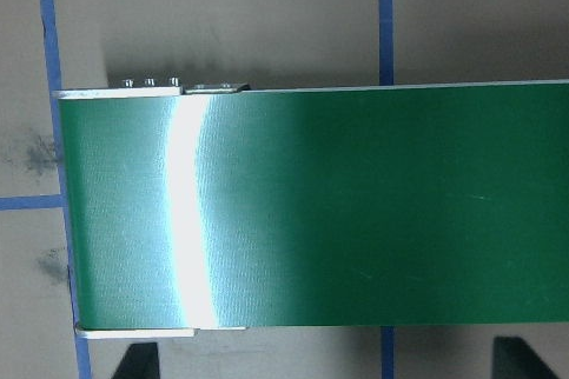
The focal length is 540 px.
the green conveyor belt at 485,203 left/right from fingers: right by 11.6 cm
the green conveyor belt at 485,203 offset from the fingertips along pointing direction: 17.8 cm
